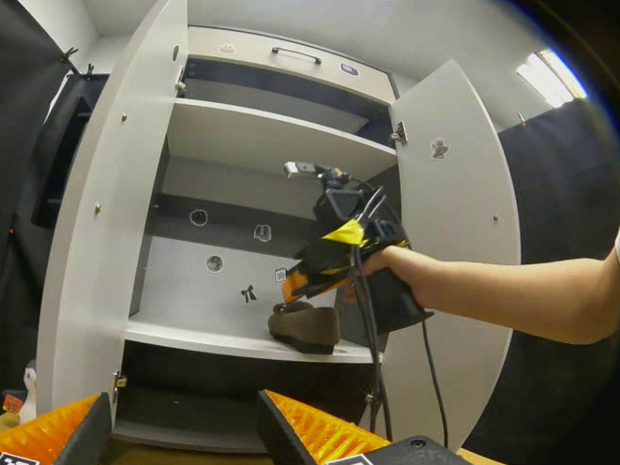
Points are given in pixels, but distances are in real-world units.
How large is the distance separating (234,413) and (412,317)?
45.1 centimetres

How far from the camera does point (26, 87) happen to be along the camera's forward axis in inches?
21.24

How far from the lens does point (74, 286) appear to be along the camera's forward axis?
0.476ft

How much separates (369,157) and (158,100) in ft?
1.46

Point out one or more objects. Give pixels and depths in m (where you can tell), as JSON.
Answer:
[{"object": "bare forearm", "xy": [516, 290]}, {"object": "white shoe cabinet", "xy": [244, 135], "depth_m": 0.578}]

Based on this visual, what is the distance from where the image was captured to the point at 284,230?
763mm

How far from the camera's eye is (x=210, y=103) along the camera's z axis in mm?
477

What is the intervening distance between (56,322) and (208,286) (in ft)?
1.85

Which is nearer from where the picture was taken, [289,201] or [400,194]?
[400,194]

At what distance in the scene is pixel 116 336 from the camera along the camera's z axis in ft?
0.92

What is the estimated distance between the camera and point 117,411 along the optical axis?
351mm

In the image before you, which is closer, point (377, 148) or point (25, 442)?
point (25, 442)

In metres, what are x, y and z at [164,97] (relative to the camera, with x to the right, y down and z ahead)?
(-0.186, -0.231, 0.359)

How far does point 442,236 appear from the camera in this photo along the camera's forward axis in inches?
18.42

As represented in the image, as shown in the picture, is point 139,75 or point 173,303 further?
point 173,303

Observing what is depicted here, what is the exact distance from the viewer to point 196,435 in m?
0.36

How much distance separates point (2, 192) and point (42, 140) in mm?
313

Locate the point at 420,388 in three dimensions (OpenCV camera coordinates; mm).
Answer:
(203, 258, 398)
